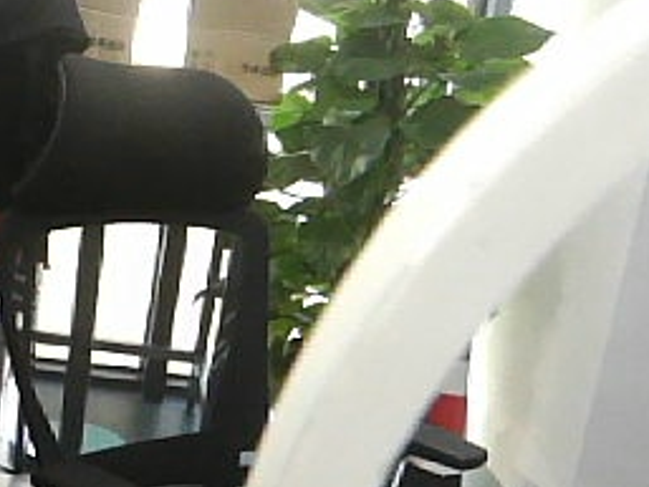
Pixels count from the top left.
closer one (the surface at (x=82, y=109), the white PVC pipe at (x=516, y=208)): the white PVC pipe at (x=516, y=208)
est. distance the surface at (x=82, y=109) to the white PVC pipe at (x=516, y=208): 4.8 feet
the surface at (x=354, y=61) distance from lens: 9.5 feet
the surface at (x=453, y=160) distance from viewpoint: 0.3 feet
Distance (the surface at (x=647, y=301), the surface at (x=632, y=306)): 0.1 feet
